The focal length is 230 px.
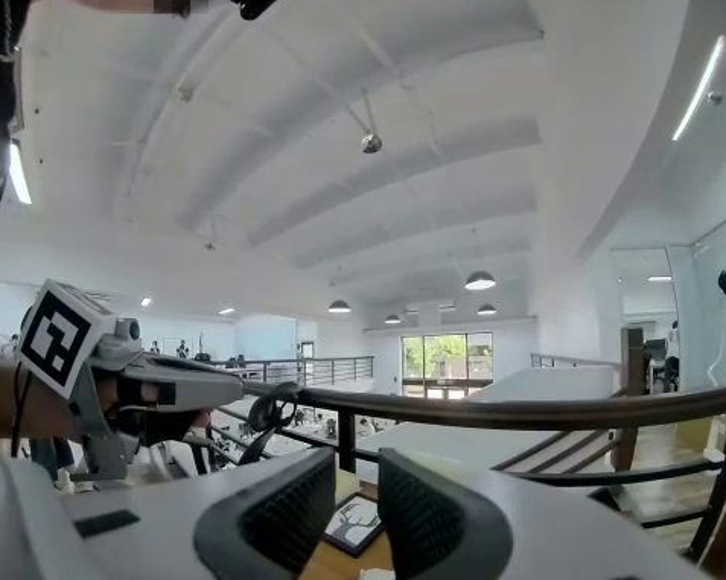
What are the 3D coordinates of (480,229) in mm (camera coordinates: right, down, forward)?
(2233, -1226, 4201)

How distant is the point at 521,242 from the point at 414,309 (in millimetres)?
2977

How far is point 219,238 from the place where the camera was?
436.5cm

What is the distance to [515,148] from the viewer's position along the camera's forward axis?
2.520 meters

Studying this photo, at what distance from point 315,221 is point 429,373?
4582mm

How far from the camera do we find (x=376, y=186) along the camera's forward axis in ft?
11.248

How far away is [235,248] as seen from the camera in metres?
4.741

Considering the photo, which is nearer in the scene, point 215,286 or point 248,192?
point 248,192

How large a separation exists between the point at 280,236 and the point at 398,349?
3999mm

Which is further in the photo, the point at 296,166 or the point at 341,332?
the point at 341,332

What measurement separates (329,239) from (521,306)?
5018mm

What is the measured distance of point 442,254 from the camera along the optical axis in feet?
16.921

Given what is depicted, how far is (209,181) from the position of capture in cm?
295.6

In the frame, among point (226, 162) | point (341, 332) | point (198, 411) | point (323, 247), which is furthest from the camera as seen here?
point (341, 332)

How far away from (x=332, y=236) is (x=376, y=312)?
2.480m

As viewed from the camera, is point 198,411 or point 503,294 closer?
point 198,411

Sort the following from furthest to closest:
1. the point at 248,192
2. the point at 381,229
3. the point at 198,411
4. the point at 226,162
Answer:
the point at 381,229 → the point at 248,192 → the point at 226,162 → the point at 198,411

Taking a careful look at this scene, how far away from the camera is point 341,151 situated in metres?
2.877

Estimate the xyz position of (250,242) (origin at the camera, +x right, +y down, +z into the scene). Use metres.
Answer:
(-2.456, -1.093, 4.838)

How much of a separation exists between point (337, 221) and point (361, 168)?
4.234 ft

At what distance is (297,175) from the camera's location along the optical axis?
324.9 centimetres

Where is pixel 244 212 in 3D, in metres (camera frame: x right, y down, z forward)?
(-2.108, -1.449, 3.895)

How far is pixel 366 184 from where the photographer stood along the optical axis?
136.39 inches
